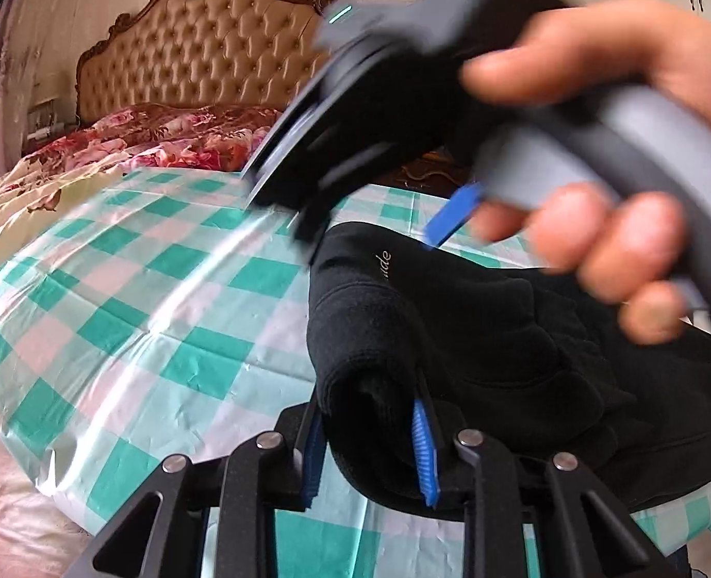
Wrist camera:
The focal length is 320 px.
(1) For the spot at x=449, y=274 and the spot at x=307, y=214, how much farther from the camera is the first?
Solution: About 0.120 m.
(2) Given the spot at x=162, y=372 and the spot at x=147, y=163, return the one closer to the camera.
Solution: The spot at x=162, y=372.
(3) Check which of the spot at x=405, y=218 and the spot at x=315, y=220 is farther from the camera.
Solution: The spot at x=405, y=218.
